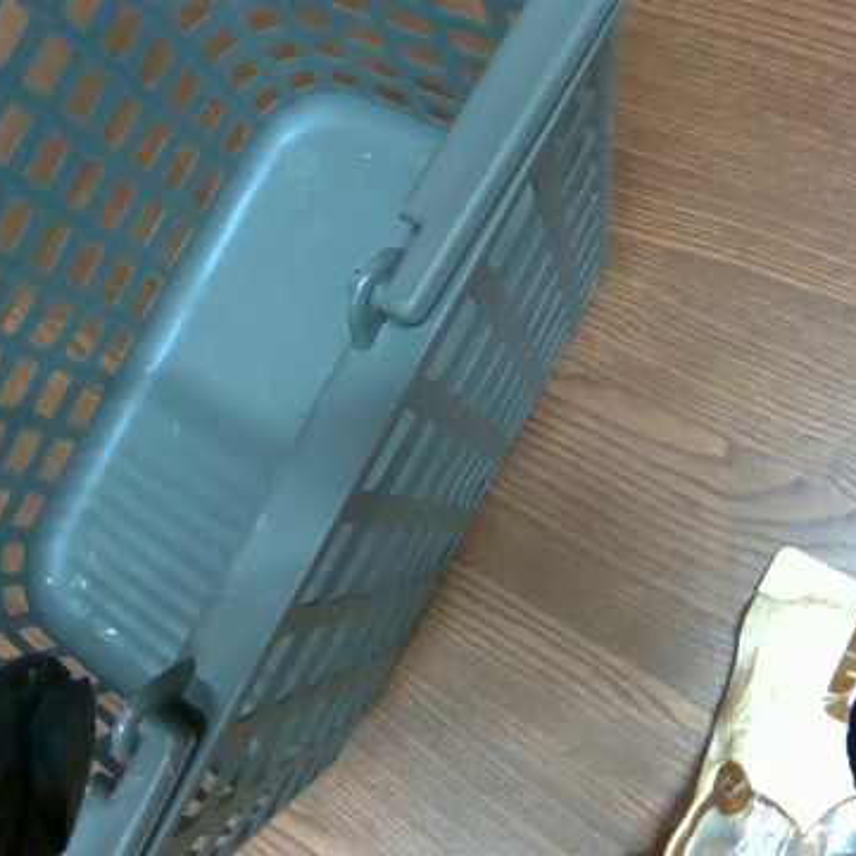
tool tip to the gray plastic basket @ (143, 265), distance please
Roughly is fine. Close to 16 in.
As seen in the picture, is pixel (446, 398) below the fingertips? No.
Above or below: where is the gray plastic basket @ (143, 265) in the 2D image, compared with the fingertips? The gray plastic basket @ (143, 265) appears above the fingertips in the 2D image.
